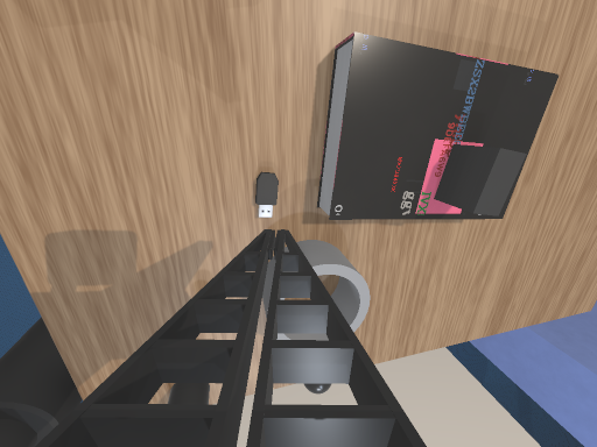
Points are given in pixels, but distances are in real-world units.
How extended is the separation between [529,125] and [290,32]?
0.725ft

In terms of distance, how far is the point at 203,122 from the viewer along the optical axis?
0.188 meters

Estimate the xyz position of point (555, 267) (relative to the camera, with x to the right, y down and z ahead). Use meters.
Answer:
(0.377, 0.064, 0.364)

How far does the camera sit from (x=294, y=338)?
0.230 meters

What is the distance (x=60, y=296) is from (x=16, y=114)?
14.1 cm

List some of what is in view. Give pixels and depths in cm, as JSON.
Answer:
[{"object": "block", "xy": [478, 178], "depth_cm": 18.5}, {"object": "plug", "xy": [266, 193], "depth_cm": 21.1}, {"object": "book", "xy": [418, 125], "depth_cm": 19.5}]

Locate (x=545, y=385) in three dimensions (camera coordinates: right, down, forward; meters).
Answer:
(0.911, 0.601, 0.918)

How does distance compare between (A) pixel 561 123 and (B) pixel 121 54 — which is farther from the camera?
(A) pixel 561 123

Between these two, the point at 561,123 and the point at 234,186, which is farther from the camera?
the point at 561,123

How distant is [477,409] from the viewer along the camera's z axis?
62.0 cm

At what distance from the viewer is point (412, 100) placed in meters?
0.187

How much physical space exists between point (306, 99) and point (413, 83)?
0.080 meters

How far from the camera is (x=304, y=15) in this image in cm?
17.9

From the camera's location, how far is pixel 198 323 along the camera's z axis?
2.93 inches

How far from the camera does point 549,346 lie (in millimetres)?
891

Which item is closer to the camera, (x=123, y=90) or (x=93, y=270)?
(x=123, y=90)

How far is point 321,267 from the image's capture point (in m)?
0.204
